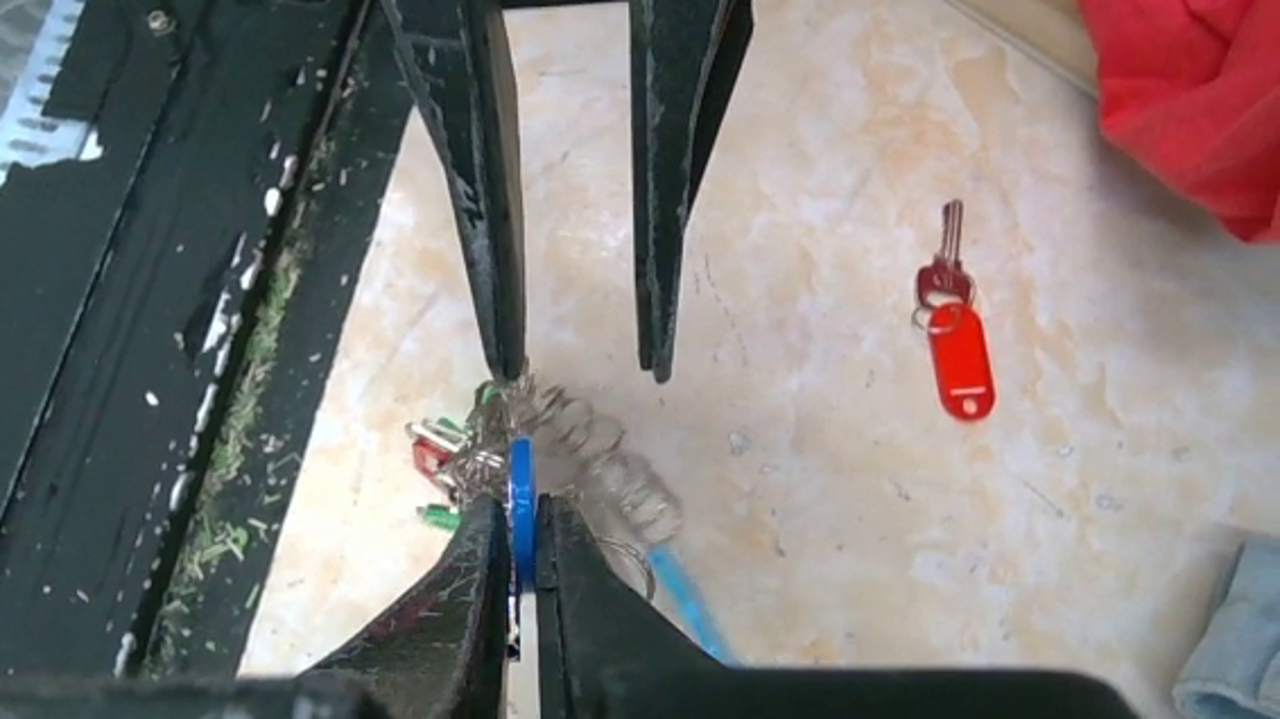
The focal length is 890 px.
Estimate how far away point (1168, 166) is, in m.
0.313
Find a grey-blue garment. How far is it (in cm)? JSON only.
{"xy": [1226, 688], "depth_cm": 27.6}
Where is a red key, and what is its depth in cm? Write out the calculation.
Pixel: (955, 331)
Endpoints: (949, 303), (972, 419)
Span in the image = sqrt((972 - 949)^2 + (419 - 303)^2) = 118 px
Actual span: about 4.8 cm
Depth = focal length * actual span / span in the image = 890 * 4.8 / 118 = 36.2 cm
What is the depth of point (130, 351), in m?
0.352
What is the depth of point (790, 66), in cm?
39.1
